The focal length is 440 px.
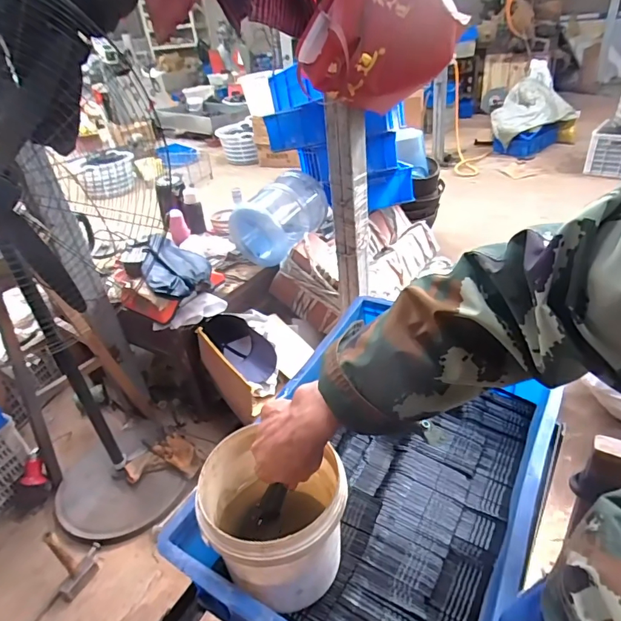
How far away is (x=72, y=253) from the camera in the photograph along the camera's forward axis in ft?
4.751

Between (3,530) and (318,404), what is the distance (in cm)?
158.8

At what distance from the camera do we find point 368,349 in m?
0.373

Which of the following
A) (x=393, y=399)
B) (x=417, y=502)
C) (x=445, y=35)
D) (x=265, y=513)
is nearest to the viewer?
(x=393, y=399)

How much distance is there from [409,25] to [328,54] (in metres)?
0.191

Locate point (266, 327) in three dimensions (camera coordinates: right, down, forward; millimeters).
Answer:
(-163, 63, 1617)

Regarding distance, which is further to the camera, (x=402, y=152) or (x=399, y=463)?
(x=402, y=152)

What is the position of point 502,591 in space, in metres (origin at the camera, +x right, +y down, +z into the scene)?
(0.176, 0.258, 0.406)

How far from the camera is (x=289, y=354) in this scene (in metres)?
1.564

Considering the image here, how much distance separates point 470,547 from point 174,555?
0.365 meters

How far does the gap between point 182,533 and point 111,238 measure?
1872mm

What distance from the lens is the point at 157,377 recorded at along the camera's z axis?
2.069m

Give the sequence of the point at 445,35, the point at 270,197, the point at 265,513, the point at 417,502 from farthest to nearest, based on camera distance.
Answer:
1. the point at 270,197
2. the point at 445,35
3. the point at 417,502
4. the point at 265,513

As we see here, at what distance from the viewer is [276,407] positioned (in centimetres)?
47.4

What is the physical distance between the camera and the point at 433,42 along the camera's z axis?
101.9 cm

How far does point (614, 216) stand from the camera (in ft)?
0.883

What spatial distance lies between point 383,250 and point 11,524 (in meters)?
1.749

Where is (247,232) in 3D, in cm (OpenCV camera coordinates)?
(-25.5, -31.9, 180.1)

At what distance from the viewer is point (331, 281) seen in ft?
5.614

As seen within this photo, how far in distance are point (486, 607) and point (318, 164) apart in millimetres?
1784

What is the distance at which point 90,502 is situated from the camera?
4.708ft

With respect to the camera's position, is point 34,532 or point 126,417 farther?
point 126,417
